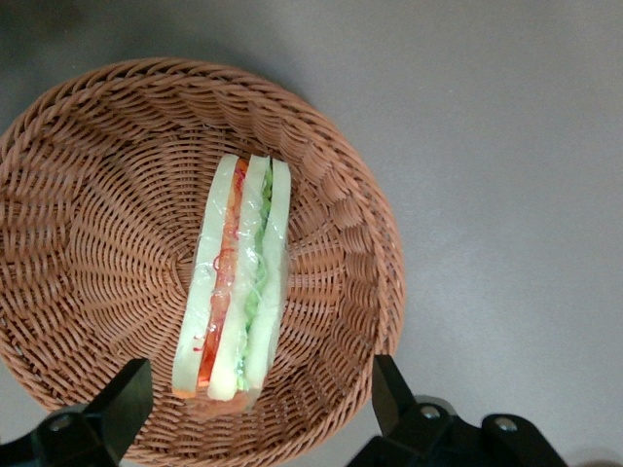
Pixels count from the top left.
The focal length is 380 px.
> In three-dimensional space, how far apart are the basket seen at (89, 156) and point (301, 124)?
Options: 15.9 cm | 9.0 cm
15.9 cm
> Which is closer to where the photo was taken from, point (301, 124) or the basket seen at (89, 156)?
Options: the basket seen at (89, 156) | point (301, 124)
point (301, 124)
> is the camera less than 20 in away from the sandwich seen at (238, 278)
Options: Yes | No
Yes
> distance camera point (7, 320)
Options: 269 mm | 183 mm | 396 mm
269 mm
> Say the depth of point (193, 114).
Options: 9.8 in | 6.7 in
9.8 in
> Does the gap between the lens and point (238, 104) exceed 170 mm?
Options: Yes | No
Yes
